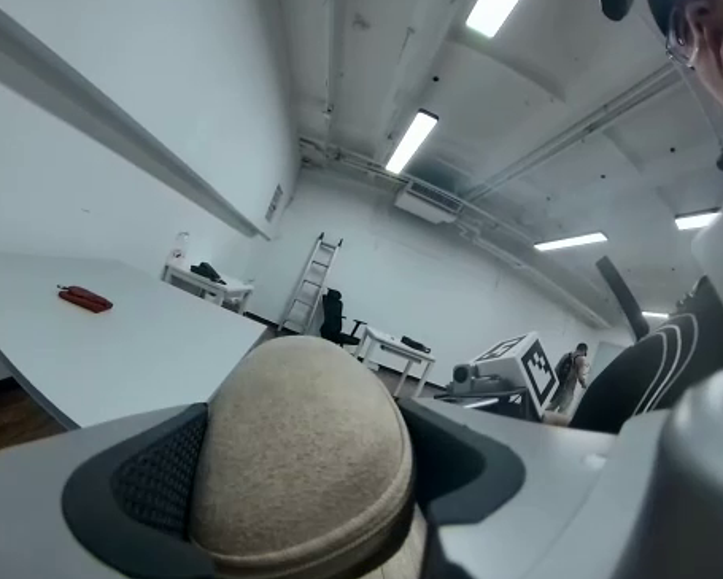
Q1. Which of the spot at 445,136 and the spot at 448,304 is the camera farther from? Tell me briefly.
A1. Farther: the spot at 448,304

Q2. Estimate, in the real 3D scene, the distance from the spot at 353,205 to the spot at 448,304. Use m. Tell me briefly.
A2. 2.44 m

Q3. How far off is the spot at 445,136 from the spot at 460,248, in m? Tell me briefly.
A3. The distance is about 2.25 m.

